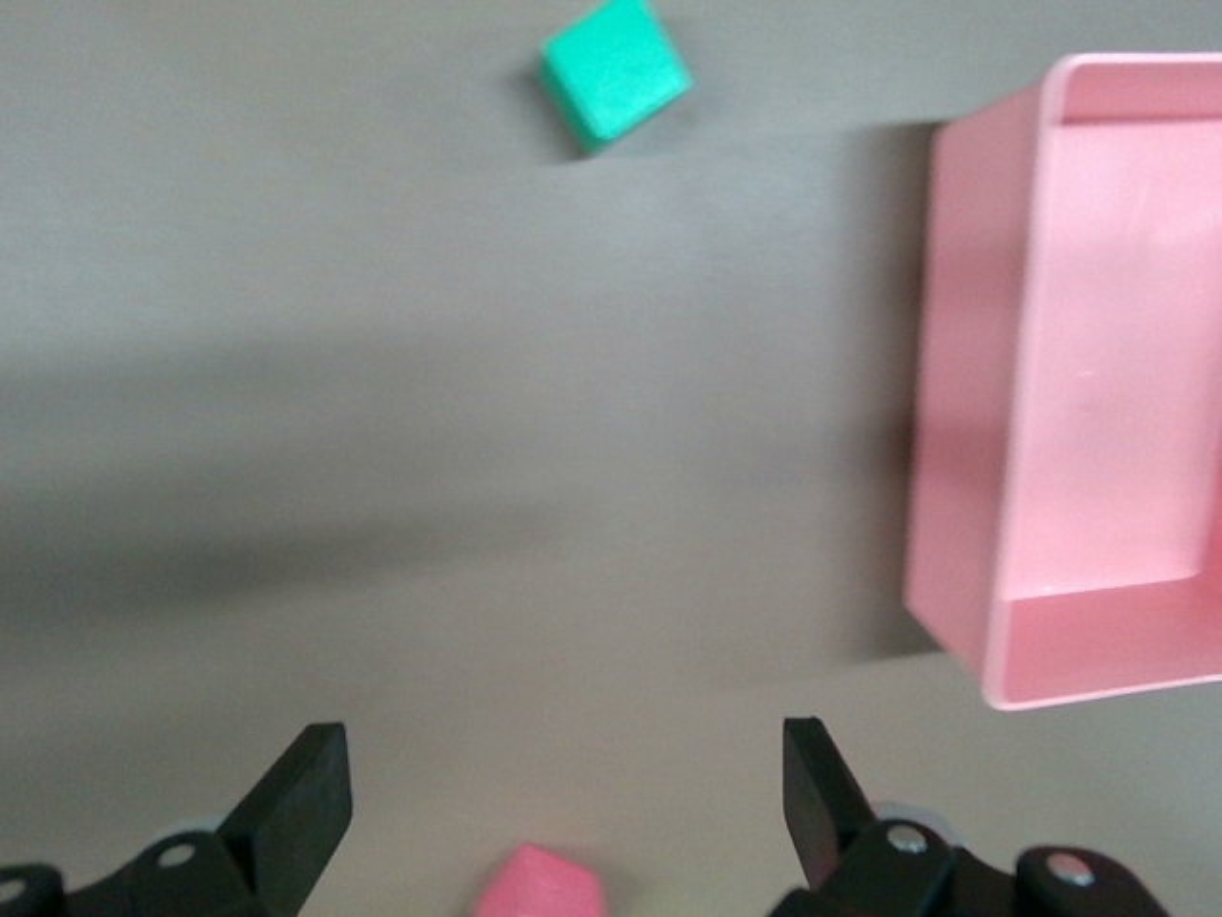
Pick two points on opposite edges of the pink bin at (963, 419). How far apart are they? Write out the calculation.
Physical size: about 32.4 cm
Opposite edges: (1062, 60), (1062, 702)
Apparent size = 702 - 60 = 642 px
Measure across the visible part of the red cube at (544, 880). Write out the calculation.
Physical size: about 7.3 cm
Opposite edges: (489, 880), (598, 880)
Apparent size = 598 - 489 = 109 px
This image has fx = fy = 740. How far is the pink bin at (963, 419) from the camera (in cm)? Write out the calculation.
Distance from the camera = focal length * physical size / apparent size = 740 * 32.4 / 642 = 37.3 cm
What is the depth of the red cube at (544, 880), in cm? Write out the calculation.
Distance from the camera = focal length * physical size / apparent size = 740 * 7.3 / 109 = 49.6 cm
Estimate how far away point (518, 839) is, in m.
0.48
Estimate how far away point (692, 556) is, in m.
0.45
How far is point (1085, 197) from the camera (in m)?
0.44
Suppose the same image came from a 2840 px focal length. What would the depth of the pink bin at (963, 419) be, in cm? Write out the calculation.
Distance from the camera = focal length * physical size / apparent size = 2840 * 32.4 / 642 = 143.3 cm
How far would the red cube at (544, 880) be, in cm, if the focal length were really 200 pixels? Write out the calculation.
Distance from the camera = focal length * physical size / apparent size = 200 * 7.3 / 109 = 13.4 cm
